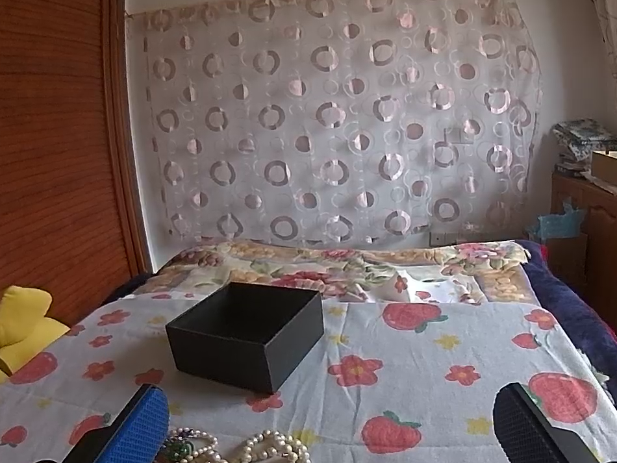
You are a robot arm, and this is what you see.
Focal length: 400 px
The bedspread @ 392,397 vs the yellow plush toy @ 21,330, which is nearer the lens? the bedspread
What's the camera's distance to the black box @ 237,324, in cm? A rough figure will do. The black box @ 237,324 sits about 50 centimeters away.
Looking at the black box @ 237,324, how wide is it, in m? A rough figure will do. 0.16 meters, roughly.
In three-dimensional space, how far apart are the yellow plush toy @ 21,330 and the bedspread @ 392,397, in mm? Roughly 748 millimeters.
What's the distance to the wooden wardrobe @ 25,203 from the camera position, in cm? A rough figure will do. Depth: 85 centimeters.
